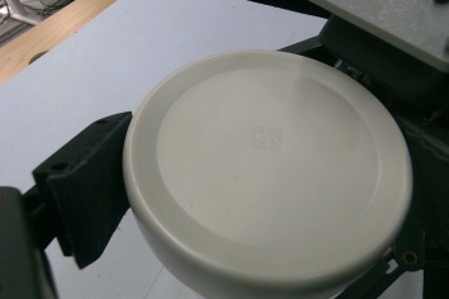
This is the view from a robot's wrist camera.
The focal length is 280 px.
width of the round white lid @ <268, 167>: 3.1 in.
